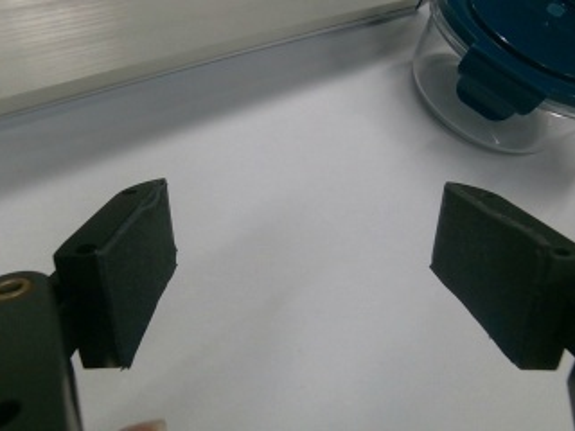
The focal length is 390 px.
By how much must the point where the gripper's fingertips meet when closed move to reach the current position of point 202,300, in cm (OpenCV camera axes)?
(-4.1, 4.3, 6.7)

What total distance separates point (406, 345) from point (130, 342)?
148 millimetres

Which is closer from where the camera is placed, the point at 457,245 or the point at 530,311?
the point at 530,311

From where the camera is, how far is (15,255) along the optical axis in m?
0.16

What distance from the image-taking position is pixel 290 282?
192 mm

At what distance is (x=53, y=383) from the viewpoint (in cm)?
5.2

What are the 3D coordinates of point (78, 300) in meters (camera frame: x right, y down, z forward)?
(-0.040, 0.016, 0.074)

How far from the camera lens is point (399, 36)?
0.34 metres

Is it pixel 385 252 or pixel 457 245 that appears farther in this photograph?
pixel 385 252

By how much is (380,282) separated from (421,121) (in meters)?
0.14

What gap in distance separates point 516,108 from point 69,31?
26.7cm

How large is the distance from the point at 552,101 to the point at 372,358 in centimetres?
18.0

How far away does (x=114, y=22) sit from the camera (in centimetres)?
23.5

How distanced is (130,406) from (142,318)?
0.08 metres

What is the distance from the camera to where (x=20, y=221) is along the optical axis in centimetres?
17.1

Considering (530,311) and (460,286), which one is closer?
(530,311)

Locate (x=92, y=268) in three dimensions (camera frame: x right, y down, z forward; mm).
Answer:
(-36, 10, 72)

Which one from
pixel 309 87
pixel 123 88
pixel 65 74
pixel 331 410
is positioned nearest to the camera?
pixel 331 410

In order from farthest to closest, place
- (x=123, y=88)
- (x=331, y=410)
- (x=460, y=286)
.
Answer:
1. (x=123, y=88)
2. (x=331, y=410)
3. (x=460, y=286)

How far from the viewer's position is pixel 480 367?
0.643 feet

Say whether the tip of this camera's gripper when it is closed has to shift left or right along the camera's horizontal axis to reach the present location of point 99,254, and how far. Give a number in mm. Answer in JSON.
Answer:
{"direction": "left", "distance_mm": 37}

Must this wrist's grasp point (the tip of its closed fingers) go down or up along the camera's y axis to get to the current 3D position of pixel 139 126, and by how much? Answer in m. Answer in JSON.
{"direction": "up", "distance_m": 0.046}

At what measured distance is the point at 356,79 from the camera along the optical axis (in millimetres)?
295

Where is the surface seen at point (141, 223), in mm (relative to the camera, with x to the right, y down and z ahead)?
(-33, 2, 87)

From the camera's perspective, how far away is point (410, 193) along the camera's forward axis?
0.25 meters

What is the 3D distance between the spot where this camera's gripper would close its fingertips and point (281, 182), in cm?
11.8

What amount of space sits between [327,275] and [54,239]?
130 mm
